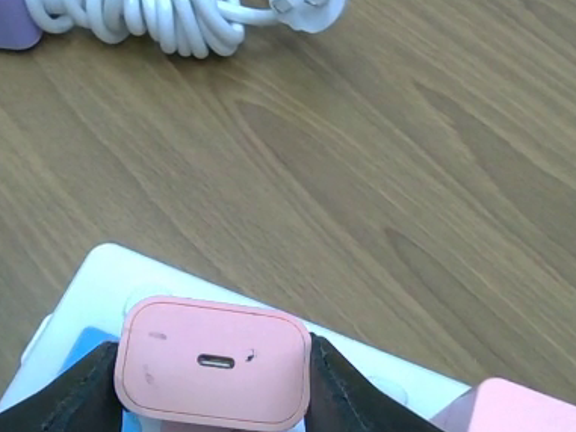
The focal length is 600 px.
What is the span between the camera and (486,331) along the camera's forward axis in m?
0.24

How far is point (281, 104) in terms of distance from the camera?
29.4cm

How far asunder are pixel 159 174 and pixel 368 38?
13.4 centimetres

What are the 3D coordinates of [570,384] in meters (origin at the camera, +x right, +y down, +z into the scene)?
(0.108, 0.065, 0.233)

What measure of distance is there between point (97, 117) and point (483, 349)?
0.649 feet

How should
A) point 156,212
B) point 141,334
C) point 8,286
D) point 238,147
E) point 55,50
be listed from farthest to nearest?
point 55,50 > point 238,147 > point 156,212 > point 8,286 > point 141,334

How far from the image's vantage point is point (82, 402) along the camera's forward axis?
3.93 inches

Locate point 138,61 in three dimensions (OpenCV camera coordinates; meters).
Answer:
(-0.075, -0.077, 0.301)

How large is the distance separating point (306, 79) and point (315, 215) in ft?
0.26

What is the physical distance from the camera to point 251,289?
0.24 metres

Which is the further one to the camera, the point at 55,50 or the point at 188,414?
the point at 55,50

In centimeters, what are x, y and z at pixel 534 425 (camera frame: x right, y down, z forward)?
(5.5, 4.7, 13.3)

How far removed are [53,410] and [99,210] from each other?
0.17 metres

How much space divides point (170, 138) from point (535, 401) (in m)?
0.20

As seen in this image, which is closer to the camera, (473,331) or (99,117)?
(473,331)

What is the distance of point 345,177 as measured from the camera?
274 mm

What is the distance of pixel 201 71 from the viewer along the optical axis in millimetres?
301

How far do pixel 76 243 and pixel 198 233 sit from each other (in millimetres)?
51

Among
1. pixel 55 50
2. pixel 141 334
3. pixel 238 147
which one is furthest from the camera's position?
pixel 55 50

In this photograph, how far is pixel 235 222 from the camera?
257mm

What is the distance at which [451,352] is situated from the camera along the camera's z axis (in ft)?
0.77

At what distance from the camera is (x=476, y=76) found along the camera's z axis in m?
0.32

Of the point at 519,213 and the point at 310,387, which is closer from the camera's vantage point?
the point at 310,387
